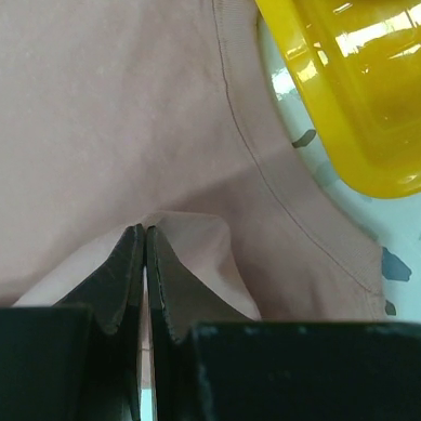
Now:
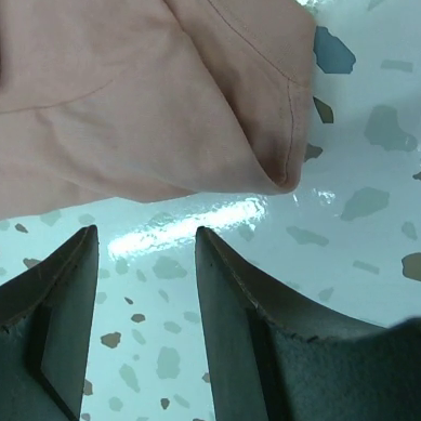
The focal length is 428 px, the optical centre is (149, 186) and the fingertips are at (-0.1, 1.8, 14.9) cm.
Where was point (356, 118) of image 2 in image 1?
[415, 313]
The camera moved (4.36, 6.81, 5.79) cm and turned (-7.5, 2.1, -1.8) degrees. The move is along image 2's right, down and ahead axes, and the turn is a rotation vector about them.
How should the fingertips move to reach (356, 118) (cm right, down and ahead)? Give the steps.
Match in image 1: (415, 313)
Lens distortion: small
Without the rotation = (415, 313) rotated by (7.5, -2.1, 1.8) degrees = (383, 260)
Shift in y = 260 - 118 = 142 px
Pixels from centre = 260 - 186 = 74 px
Depth = (focal length × move down - pixels from centre × move ahead) / shift = (428 × 6.81 - 74 × 5.79) / 142 = (2914.68 - 428.46) / 142 = 2486.22 / 142 = 17.5 cm
Right of the camera = (x - centre x) × depth / focal length = (356 - 149) × 17.5 / 428 = 8.5 cm
Down from the camera = (y - centre y) × depth / focal length = (118 - 186) × 17.5 / 428 = -2.8 cm
Offset = (right, down, depth) - fingertips = (8.5, -2.8, 17.5) - (-0.1, 1.8, 14.9) = (8.6, -4.6, 2.6) cm
If I closed now, would that point be between the fingertips? no
